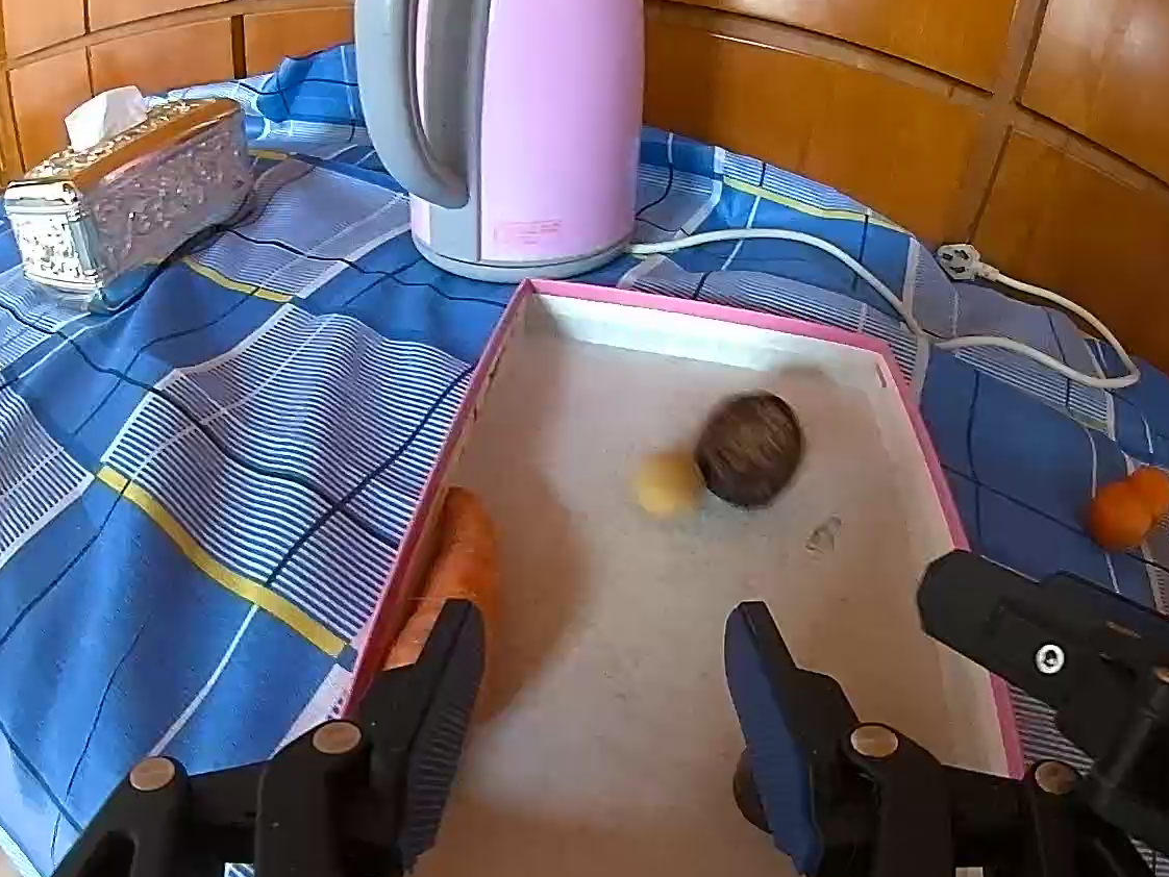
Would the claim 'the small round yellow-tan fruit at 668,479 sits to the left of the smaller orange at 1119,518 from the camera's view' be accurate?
yes
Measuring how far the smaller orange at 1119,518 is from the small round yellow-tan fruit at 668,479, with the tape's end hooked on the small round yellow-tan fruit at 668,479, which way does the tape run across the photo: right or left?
right
